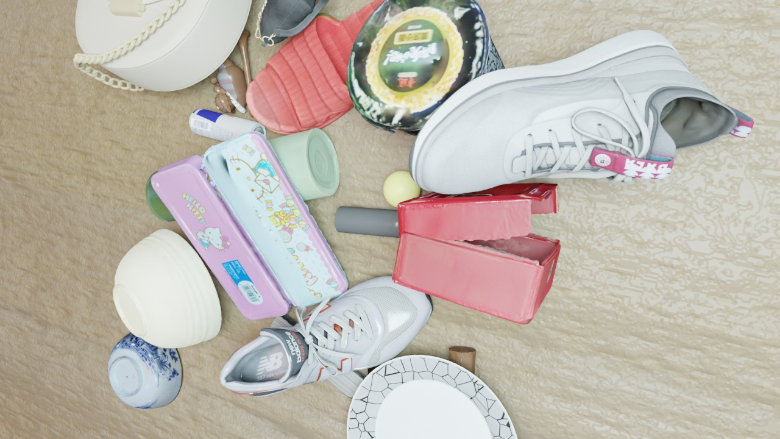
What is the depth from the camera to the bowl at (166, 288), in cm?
67.0
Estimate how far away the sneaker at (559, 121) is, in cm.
44.4
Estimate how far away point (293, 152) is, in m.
0.609
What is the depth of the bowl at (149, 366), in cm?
74.6
